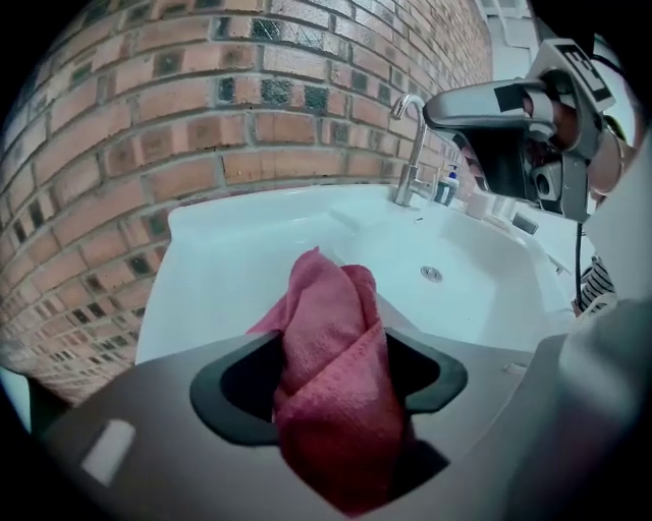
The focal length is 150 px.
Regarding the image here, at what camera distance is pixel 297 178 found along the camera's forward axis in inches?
10.82

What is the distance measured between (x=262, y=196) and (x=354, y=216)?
0.178 metres

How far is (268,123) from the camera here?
0.626ft

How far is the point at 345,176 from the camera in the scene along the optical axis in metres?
0.328

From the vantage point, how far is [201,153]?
0.164 meters

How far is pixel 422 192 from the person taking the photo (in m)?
0.332

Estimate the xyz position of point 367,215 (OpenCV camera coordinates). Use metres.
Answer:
(0.084, -0.091, 0.314)

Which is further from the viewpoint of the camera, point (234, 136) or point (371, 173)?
point (371, 173)

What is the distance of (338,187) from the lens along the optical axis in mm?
321

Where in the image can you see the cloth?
[332, 393]

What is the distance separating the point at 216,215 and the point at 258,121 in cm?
16.4

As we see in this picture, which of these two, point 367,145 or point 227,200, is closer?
point 227,200

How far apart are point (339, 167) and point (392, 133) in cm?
19.2

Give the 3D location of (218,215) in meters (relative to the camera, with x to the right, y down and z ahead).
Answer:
(-0.175, -0.069, 0.213)

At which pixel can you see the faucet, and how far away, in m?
(416, 151), 0.301 m

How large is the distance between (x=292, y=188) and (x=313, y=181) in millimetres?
47

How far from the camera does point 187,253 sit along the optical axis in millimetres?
178

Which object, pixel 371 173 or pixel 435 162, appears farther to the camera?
pixel 435 162

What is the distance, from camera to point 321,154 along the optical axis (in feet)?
0.882
